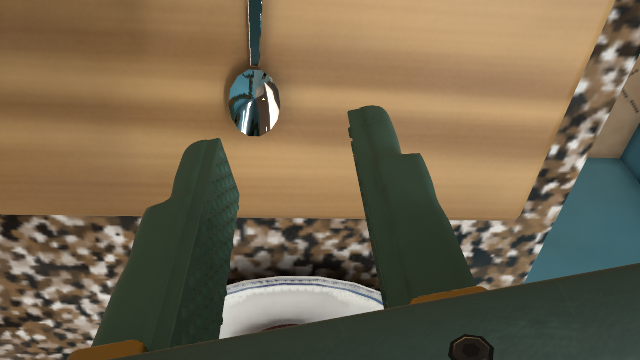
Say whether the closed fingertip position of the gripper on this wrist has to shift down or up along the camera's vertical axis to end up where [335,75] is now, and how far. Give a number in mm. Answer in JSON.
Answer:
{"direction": "up", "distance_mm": 35}

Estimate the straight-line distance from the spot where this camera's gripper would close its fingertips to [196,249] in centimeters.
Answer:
5.1

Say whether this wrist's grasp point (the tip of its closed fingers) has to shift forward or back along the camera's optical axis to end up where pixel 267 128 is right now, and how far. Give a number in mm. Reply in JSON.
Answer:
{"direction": "forward", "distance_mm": 77}

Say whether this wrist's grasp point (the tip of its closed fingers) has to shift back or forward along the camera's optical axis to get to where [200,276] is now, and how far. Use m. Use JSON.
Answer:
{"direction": "back", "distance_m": 0.046}

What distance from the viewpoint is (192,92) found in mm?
222

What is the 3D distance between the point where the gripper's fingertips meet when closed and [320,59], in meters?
0.08

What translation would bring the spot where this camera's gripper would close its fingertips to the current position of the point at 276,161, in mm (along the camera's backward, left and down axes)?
(-96, 12, -1)

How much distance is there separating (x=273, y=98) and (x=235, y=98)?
0.01 m

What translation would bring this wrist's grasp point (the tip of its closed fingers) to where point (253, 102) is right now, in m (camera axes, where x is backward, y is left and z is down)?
(-0.073, 0.020, -0.025)

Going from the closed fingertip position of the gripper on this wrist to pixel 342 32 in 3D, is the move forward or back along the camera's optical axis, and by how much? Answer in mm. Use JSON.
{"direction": "forward", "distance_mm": 57}

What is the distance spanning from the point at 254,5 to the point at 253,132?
5.5 cm

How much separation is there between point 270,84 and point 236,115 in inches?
0.81

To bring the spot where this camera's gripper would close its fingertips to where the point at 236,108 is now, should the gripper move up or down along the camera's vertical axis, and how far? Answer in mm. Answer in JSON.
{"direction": "up", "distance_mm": 22}

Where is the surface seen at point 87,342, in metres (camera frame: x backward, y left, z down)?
(-0.415, 0.178, 0.125)

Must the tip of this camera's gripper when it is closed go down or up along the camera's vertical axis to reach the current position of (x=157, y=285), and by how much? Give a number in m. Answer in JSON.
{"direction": "down", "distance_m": 0.026}

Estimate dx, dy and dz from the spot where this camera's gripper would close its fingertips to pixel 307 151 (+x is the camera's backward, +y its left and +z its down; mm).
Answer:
(-93, -2, -6)

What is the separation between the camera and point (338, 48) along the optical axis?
0.21m

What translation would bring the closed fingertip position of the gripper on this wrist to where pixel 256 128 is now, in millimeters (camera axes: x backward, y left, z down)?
(-78, 19, -15)

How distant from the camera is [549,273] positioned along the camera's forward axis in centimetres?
162.6

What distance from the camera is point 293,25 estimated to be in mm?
206
